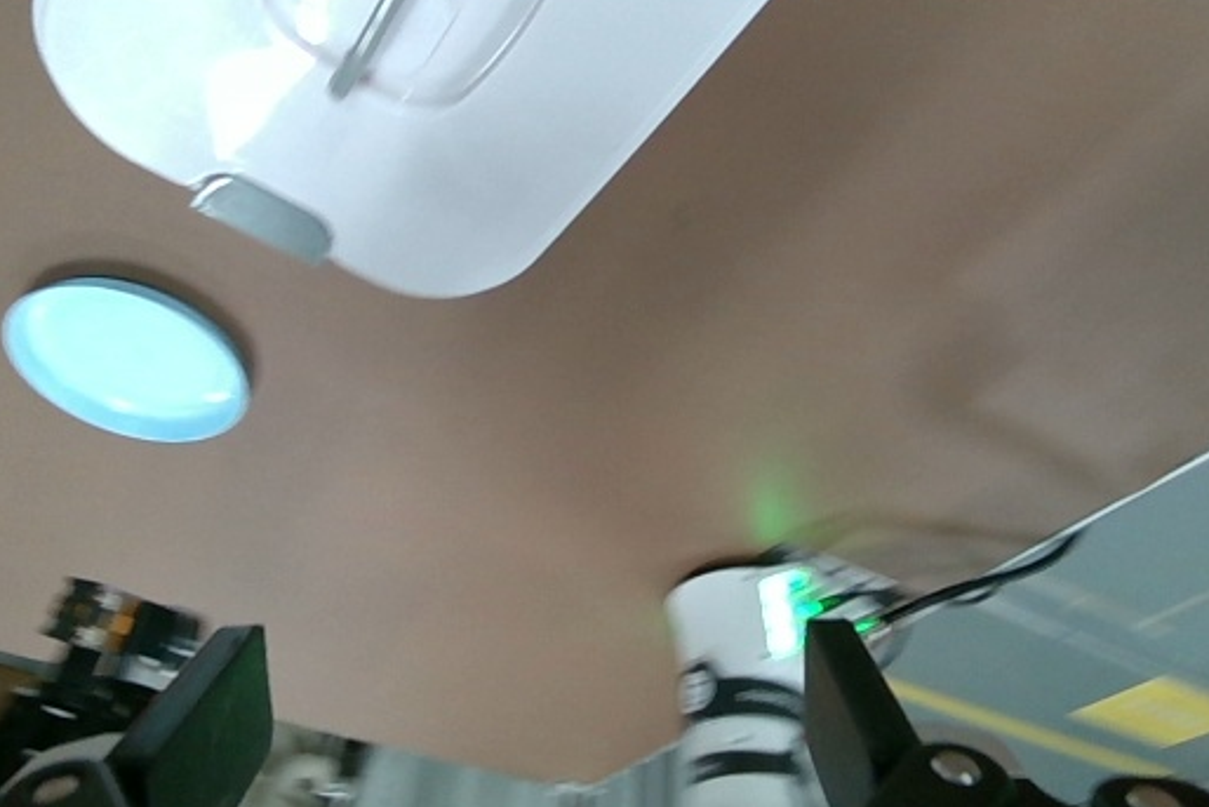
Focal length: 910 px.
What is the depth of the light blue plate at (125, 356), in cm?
69.0
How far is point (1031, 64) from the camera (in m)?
0.53
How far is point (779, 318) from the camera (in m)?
0.68
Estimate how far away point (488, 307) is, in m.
0.69
